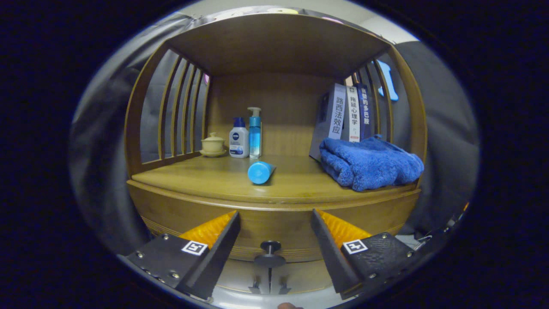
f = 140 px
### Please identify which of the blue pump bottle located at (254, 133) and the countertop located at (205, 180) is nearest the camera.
the countertop

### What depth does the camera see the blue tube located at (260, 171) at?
19.6 cm

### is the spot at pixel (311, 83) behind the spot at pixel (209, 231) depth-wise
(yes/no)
yes

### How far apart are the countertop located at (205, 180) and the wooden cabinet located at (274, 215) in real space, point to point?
12.8 cm

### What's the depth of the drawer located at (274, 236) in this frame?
15.0 cm

